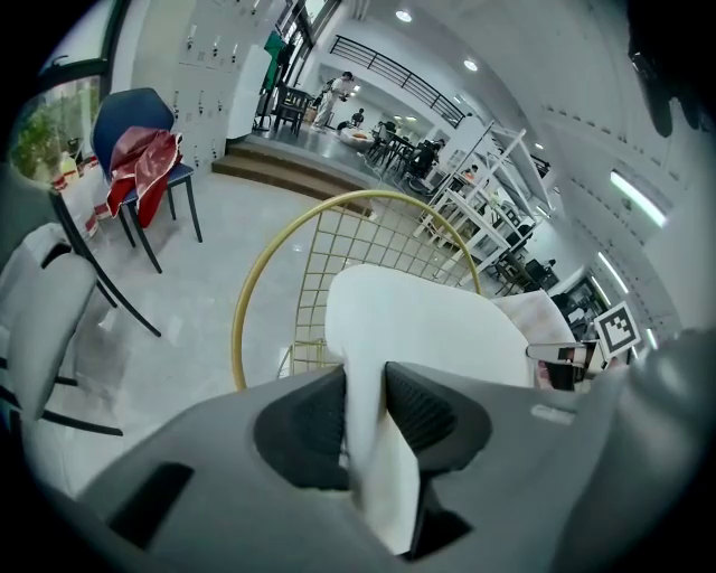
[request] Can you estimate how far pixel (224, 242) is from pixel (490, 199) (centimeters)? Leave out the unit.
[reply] 230.2
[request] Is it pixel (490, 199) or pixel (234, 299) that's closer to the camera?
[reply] pixel (234, 299)
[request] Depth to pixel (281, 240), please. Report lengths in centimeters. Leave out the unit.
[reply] 19.4
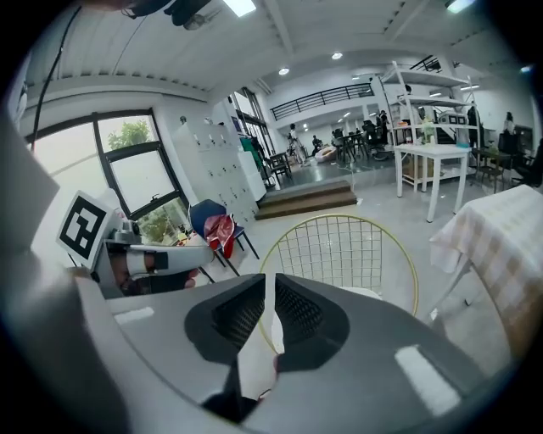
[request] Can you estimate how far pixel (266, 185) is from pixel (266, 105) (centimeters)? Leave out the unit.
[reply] 394.4
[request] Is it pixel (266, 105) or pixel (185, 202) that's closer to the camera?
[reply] pixel (185, 202)
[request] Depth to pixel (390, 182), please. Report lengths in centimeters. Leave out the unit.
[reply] 188.0
